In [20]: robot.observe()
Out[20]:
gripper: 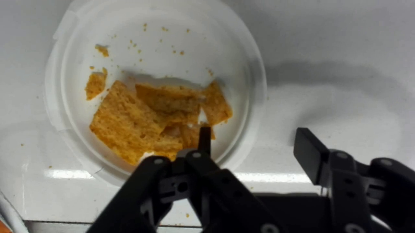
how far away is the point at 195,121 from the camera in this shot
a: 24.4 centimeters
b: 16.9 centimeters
b
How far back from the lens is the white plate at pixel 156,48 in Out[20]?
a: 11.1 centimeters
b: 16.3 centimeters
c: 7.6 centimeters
b
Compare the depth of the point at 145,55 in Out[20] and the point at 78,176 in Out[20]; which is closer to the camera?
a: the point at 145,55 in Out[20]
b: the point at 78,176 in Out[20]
a
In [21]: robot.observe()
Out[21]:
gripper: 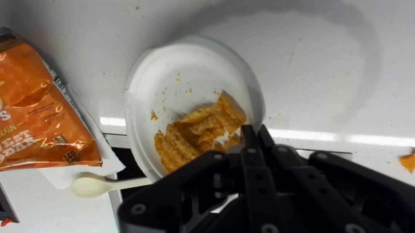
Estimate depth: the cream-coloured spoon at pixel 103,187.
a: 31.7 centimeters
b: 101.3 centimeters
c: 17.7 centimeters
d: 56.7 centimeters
a
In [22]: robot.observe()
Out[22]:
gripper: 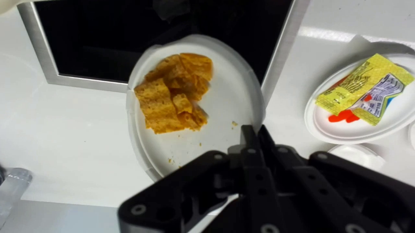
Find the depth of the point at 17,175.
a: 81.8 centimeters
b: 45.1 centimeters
b
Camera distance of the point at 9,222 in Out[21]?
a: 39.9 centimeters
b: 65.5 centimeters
a
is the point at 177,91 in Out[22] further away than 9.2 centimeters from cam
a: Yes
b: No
a
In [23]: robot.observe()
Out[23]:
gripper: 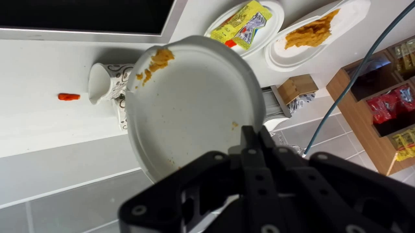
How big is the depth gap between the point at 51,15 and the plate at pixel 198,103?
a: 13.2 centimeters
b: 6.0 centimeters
b
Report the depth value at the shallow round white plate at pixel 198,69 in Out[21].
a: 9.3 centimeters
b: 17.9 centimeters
b
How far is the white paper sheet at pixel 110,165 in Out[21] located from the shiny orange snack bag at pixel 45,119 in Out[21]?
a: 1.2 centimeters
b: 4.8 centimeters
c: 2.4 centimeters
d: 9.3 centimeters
d
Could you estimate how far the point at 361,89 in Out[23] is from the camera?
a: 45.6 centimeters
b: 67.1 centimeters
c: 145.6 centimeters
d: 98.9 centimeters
b
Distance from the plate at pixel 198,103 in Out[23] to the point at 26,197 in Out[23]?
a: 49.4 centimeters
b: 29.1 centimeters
a
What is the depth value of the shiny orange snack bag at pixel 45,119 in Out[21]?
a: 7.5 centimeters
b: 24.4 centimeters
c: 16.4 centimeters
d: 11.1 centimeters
b
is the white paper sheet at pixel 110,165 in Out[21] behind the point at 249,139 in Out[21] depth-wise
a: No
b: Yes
b
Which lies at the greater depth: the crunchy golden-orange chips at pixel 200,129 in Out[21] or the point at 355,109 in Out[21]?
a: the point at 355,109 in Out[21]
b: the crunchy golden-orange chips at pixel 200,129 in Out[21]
a
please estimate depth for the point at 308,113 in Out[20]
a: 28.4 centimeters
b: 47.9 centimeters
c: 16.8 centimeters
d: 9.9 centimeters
c
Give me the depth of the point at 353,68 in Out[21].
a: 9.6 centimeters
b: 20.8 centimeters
b
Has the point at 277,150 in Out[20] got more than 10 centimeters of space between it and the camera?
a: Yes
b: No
a
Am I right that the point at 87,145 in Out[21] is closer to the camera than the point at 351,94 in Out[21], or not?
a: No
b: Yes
a
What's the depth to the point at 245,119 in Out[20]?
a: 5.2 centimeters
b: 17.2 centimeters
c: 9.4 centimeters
b
